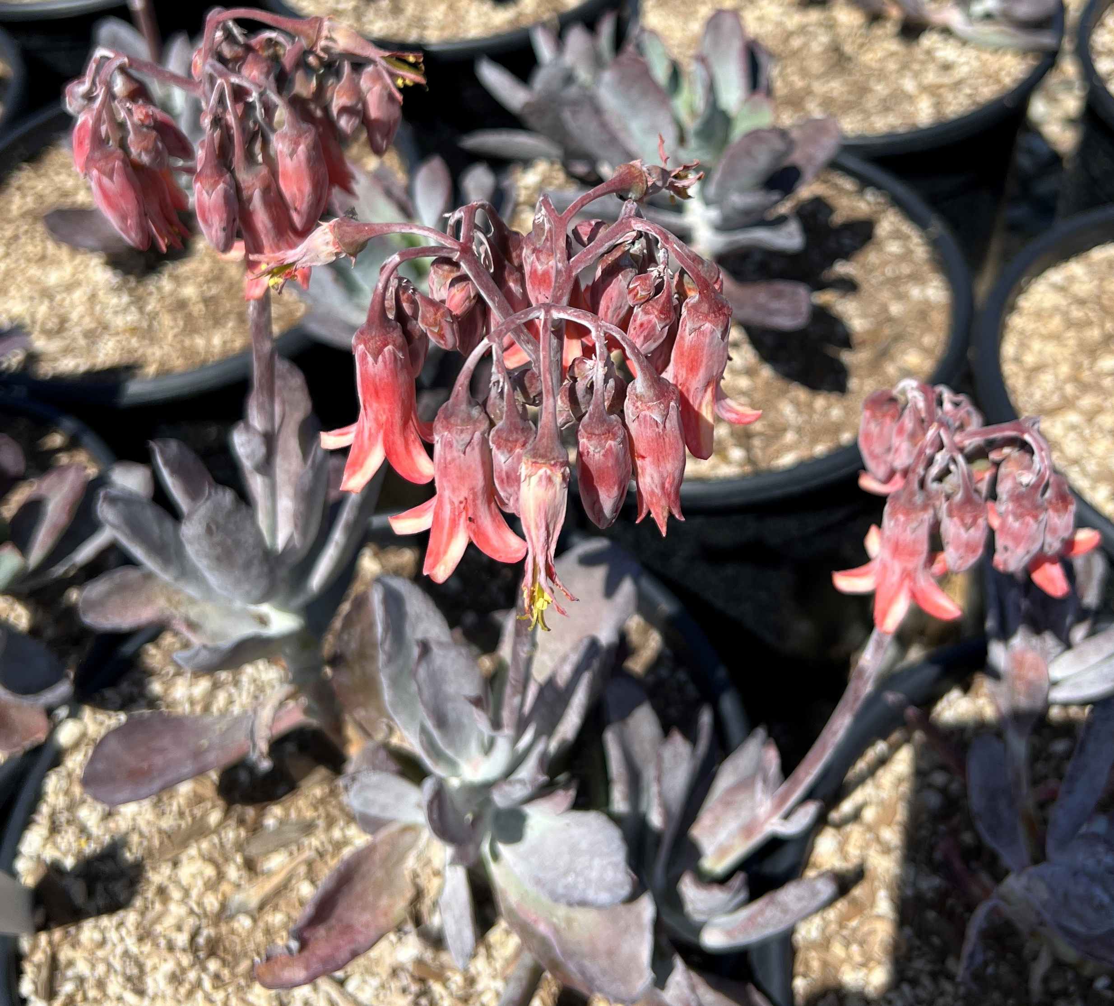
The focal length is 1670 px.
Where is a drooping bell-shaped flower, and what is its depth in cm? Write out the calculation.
Location: (460, 493)
Edges: (451, 573), (458, 381)
Apparent size = sqrt((458 - 451)**2 + (573 - 381)**2) = 192 px
Actual size ~ 3.3 cm
Distance from the camera = focal length * actual size / apparent size = 1670 * 3.3 / 192 = 28.7 cm
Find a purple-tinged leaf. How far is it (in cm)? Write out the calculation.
Location: (170, 751)
Edges: (81, 778), (300, 713)
Apparent size = sqrt((300 - 81)**2 + (778 - 713)**2) = 228 px
Actual size ~ 5.2 cm
Distance from the camera = focal length * actual size / apparent size = 1670 * 5.2 / 228 = 38.1 cm
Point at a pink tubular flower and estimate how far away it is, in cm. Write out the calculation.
Location: (543, 519)
Edges: (543, 626), (545, 421)
Apparent size = sqrt((545 - 543)**2 + (626 - 421)**2) = 205 px
Actual size ~ 3.4 cm
Distance from the camera = focal length * actual size / apparent size = 1670 * 3.4 / 205 = 27.7 cm
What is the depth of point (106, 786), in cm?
37.6
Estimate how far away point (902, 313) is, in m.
0.536
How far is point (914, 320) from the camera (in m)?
0.532
